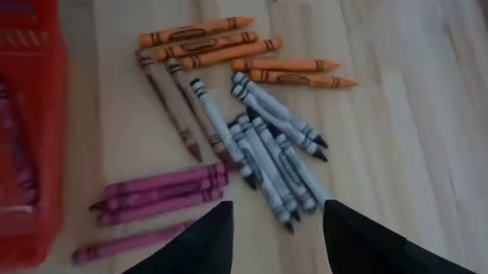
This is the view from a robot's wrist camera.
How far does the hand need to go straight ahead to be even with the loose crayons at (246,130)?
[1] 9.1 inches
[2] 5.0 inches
2
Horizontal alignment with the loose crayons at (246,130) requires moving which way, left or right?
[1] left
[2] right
1
